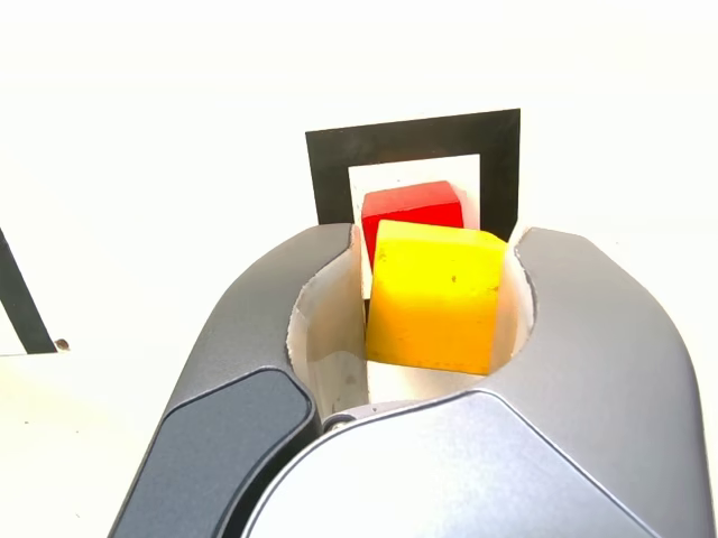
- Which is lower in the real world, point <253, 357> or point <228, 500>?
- Point <253, 357>
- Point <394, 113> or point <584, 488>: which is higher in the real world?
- Point <584, 488>
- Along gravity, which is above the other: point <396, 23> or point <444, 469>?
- Point <444, 469>
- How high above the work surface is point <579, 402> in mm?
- 162 mm
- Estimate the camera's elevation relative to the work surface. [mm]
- 211 mm
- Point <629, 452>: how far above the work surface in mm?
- 169 mm
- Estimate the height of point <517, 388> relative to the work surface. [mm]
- 159 mm
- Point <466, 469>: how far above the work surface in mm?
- 171 mm
